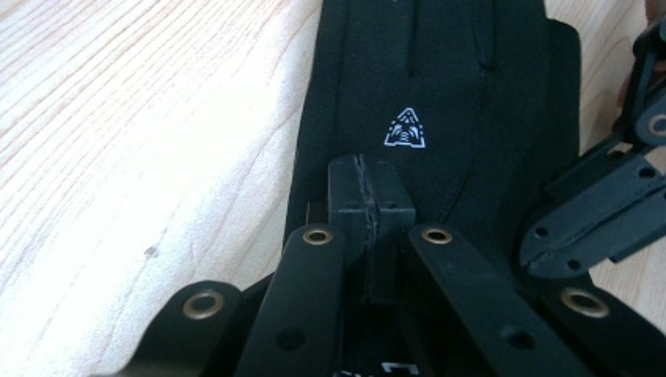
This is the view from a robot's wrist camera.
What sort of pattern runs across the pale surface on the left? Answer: Wood grain lines
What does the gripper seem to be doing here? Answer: Reaching toward or handling a black item
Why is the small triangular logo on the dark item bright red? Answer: It isn't red; it's white.
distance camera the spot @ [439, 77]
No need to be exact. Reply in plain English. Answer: The estimated depth of the spot @ [439, 77] from the camera is 0.13 m.
